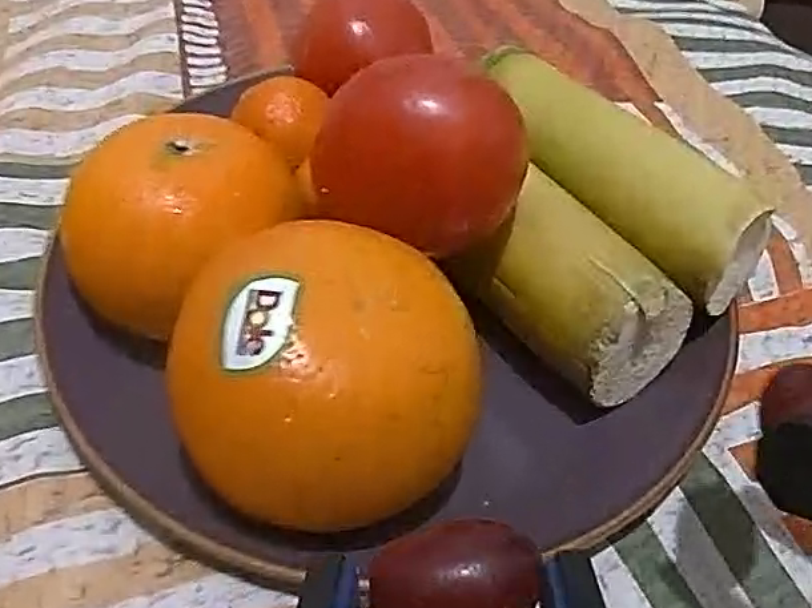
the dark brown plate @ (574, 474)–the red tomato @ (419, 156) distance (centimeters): 8.3
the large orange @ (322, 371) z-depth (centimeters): 14.8
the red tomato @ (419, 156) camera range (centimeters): 17.5
